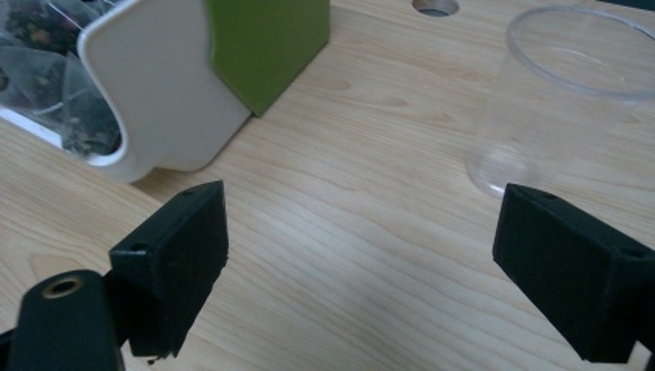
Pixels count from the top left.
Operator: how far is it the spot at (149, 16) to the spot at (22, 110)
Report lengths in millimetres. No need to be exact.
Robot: Close to 101 mm.
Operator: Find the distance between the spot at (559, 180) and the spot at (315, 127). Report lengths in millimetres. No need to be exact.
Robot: 171 mm
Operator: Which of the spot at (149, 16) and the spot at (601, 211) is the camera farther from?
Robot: The spot at (601, 211) is more distant.
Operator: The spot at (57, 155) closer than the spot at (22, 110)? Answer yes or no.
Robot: No.
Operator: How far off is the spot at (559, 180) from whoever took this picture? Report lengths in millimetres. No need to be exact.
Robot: 222 mm or so.
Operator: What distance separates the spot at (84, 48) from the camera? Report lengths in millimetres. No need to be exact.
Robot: Maybe 127 mm.
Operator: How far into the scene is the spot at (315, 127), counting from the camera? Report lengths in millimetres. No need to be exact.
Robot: It's 252 mm away.
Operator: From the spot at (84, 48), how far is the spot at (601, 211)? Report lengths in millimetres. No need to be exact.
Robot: 285 mm
